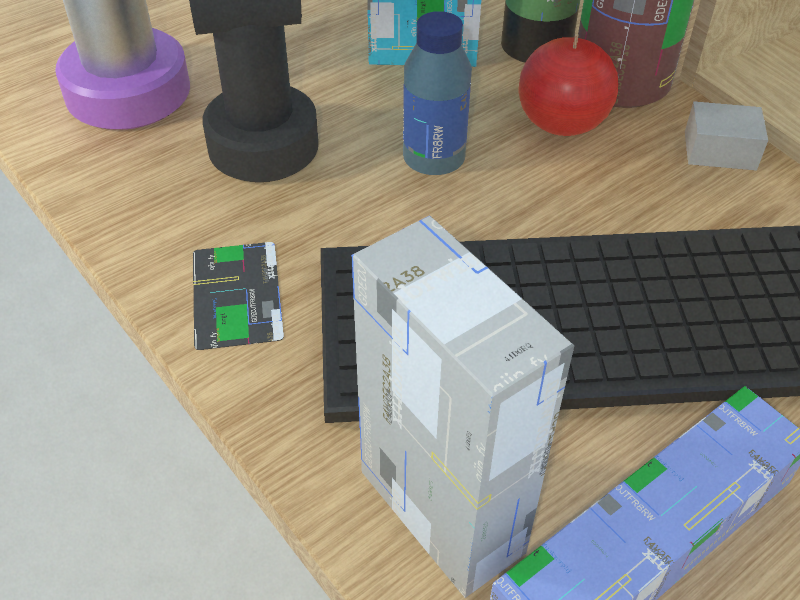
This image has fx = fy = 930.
### Need depth of the bottle at pixel (436, 96) from the camera.
0.617 meters

### What is the length of the bottle at pixel (436, 96) at its widest or tallest, whichever is longer?
0.114 meters

### Would a 0.13 meters slot accommodate the block at pixel (725, 136) widthwise?
yes

### How wide must the gripper open to fit around the card?
0.053 meters

